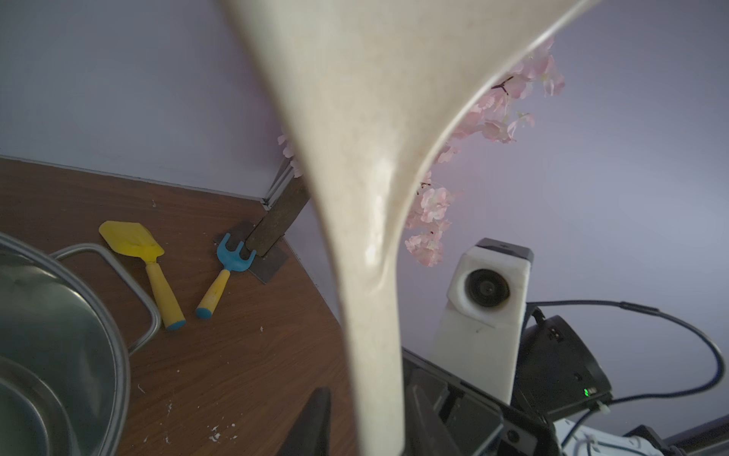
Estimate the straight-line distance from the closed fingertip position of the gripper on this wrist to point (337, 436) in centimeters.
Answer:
50.4

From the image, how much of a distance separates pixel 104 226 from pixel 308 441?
567 mm

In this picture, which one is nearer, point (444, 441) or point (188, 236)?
point (444, 441)

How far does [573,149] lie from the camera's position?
0.513 m

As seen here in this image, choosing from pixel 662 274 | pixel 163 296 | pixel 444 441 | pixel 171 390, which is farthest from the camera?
pixel 662 274

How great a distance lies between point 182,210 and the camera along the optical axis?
57.7cm

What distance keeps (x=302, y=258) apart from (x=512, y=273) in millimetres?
711

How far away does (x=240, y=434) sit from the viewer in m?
0.386

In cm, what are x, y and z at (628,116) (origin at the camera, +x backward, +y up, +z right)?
(-47.6, 21.3, 49.5)

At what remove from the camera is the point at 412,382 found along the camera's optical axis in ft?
0.500

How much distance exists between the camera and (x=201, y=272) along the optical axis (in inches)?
20.60

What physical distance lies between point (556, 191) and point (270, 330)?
0.663 m

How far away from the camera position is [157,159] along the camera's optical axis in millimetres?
518

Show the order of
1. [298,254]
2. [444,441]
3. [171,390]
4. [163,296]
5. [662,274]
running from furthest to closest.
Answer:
[298,254] → [662,274] → [163,296] → [171,390] → [444,441]

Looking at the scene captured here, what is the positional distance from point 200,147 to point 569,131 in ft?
2.540

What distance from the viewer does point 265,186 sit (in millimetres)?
766

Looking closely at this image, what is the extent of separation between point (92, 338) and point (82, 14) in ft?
1.306

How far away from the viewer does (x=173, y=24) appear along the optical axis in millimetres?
390

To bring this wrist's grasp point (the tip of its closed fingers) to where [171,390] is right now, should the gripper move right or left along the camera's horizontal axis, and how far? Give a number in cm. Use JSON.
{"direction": "left", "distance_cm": 27.5}

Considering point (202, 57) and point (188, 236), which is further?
point (188, 236)

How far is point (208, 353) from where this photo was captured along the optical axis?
431 mm

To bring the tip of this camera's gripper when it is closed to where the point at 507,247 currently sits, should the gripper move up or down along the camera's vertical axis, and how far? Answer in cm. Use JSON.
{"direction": "up", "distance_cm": 4.5}

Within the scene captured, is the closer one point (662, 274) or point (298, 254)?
point (662, 274)

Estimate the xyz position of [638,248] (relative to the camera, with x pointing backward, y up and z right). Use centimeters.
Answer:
(-48.6, -1.7, 52.3)

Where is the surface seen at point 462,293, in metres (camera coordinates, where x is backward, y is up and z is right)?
(-0.154, -0.031, 0.059)

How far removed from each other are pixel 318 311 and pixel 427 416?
667mm

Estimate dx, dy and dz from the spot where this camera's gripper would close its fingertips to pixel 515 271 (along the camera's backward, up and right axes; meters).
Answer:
(-0.046, 0.033, 0.084)
